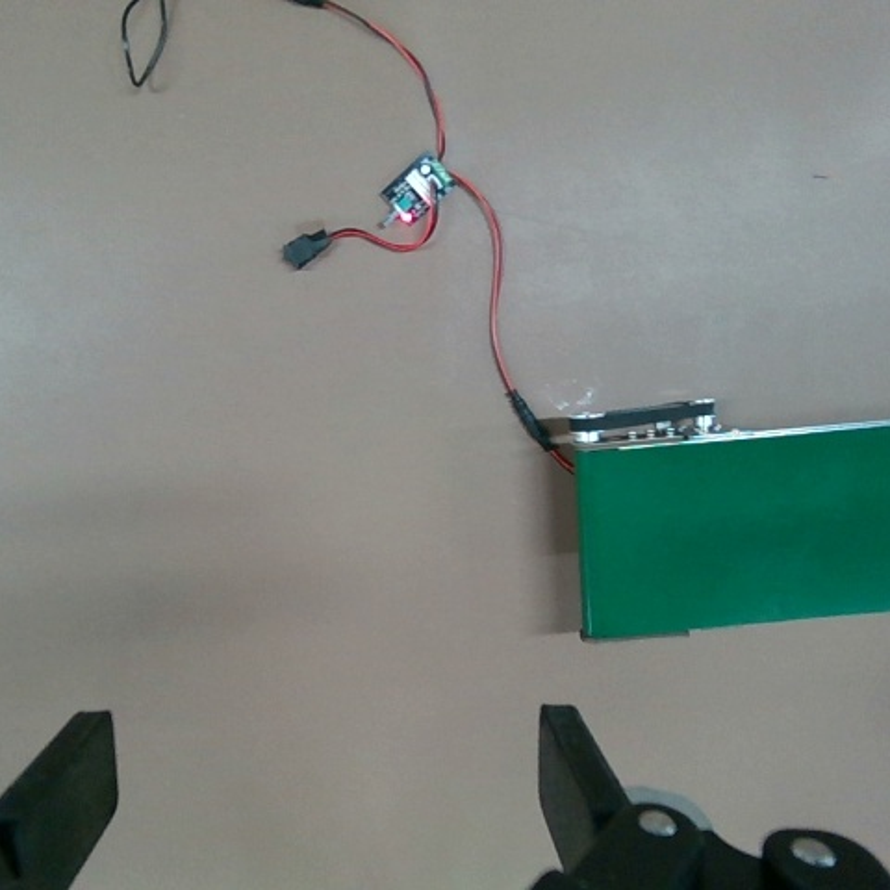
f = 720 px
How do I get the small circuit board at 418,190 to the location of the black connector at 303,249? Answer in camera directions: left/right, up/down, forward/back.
left 91 millimeters / down 46 millimeters / forward 3 millimeters
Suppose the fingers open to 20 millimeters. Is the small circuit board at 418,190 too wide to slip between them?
yes
